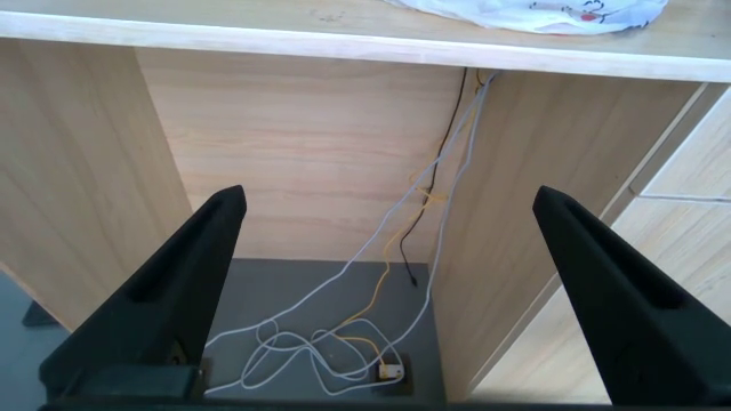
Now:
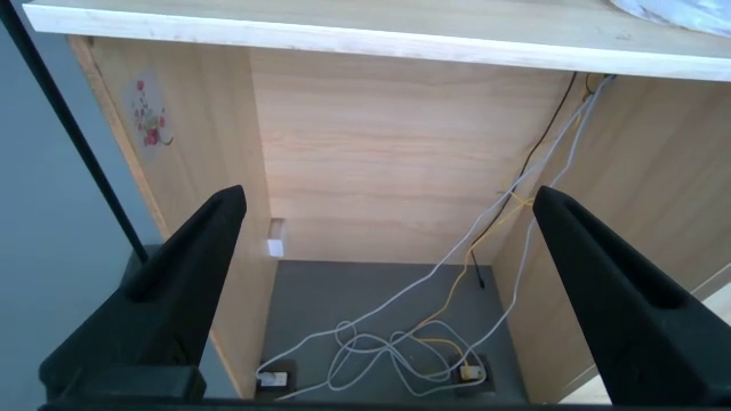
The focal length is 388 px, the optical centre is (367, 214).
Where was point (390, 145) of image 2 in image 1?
[295, 141]
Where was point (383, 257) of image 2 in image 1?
[315, 255]
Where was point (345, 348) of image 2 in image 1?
[264, 346]
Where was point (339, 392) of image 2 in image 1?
[252, 390]
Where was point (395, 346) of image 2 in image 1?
[315, 344]
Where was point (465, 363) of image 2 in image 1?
[381, 362]
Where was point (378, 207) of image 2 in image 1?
[298, 203]
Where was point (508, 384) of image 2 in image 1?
[428, 383]
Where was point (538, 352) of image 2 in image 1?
[452, 351]
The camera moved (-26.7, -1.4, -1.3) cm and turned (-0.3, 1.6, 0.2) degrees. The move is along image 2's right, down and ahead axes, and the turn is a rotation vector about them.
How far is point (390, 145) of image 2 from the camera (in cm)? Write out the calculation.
Same point in image 1: (295, 141)
Lens distortion: small
Without the rotation = (295, 141) rotated by (0.3, -1.6, -0.2) degrees = (283, 139)
Disparity in x = 283 − 390 = -107 px
Pixels from centre = 283 − 367 = -84 px
Depth = (focal length × move right − pixels from centre × move ahead) ÷ disparity = (388 × (-26.7) − (-84) × (-1.3)) ÷ (-107) = (-10359.6 − 109.2) ÷ (-107) = -10468.8 ÷ (-107) = 97.8 cm
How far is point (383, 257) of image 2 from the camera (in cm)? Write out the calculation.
Same point in image 1: (315, 255)
Lens distortion: small
Without the rotation = (315, 255) rotated by (0.3, -1.6, -0.2) degrees = (304, 253)
Disparity in x = 304 − 383 = -79 px
Pixels from centre = 304 − 367 = -63 px
Depth = (focal length × move right − pixels from centre × move ahead) ÷ disparity = (388 × (-26.7) − (-63) × (-1.3)) ÷ (-79) = (-10359.6 − 81.9) ÷ (-79) = -10441.5 ÷ (-79) = 132.2 cm
